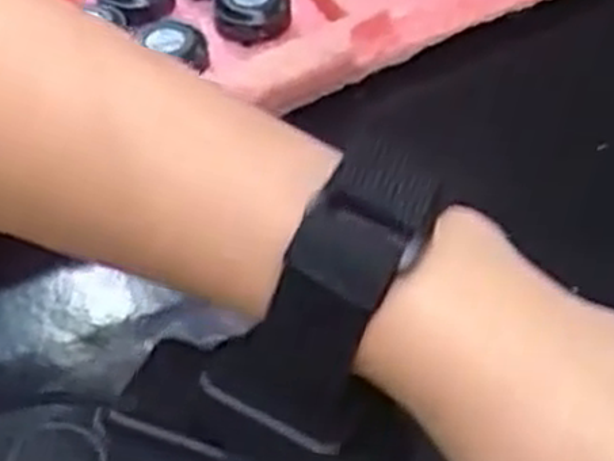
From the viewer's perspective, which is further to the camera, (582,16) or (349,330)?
(582,16)

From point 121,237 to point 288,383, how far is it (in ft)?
0.170

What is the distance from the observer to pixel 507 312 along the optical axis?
0.218m

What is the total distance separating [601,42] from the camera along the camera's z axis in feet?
1.361

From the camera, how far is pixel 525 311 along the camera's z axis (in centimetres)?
22.0

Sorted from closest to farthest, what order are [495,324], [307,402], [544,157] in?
[495,324] → [307,402] → [544,157]

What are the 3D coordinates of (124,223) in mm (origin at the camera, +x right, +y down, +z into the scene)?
(-42, -2, 244)

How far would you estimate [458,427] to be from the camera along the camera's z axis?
0.213 metres

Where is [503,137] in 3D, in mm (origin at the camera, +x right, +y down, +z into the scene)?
(75, -35, 397)

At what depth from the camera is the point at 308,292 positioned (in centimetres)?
21.7

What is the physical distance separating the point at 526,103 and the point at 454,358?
213 millimetres

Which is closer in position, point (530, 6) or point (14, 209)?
point (14, 209)

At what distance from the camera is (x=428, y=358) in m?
0.210

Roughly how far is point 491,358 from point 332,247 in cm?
3.9

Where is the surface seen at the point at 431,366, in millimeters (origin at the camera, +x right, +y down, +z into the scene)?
(25, 27, 211)

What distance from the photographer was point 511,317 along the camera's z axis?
217mm

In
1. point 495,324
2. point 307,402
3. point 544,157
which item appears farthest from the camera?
point 544,157

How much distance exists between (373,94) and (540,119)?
0.211 ft

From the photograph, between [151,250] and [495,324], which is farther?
[151,250]

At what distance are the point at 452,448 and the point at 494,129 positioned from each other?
204 mm

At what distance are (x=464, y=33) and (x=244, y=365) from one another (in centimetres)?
21.0

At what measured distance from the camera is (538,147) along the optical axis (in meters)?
0.393

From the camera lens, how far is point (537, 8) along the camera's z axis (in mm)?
421
